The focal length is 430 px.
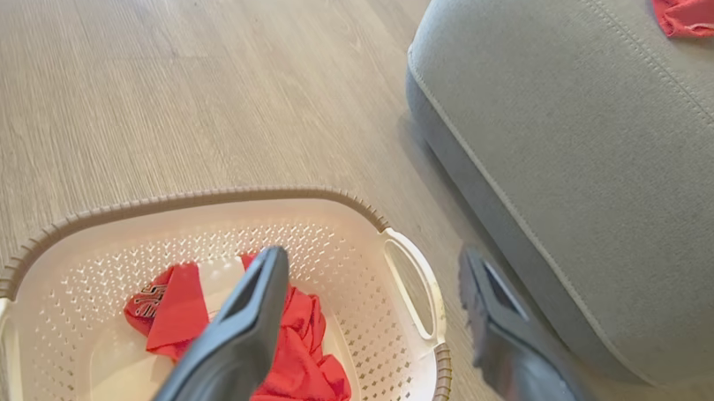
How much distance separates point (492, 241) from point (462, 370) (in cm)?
21.8

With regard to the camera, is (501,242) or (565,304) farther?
(501,242)

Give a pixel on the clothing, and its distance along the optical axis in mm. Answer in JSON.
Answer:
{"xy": [302, 386], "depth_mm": 397}

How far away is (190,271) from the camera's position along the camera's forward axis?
41.0cm

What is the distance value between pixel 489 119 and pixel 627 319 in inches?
10.93

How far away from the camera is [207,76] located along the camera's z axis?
654 mm

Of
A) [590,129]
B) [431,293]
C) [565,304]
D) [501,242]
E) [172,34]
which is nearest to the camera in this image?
[431,293]

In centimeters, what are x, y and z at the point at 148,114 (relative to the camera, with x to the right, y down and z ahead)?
(-27.0, -11.3, 58.1)

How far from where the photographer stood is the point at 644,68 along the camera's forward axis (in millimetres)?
398

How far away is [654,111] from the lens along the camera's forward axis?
1.291ft

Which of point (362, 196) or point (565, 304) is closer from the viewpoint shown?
point (565, 304)

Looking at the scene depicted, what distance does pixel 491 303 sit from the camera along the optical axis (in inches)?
3.35

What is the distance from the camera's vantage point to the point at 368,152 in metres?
0.679

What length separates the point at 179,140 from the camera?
575 millimetres

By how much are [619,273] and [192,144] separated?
1.744 feet

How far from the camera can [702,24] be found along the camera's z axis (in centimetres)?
39.3

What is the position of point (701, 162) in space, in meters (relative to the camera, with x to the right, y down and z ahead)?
(0.314, -0.035, 0.371)

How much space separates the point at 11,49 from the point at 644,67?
2.416ft
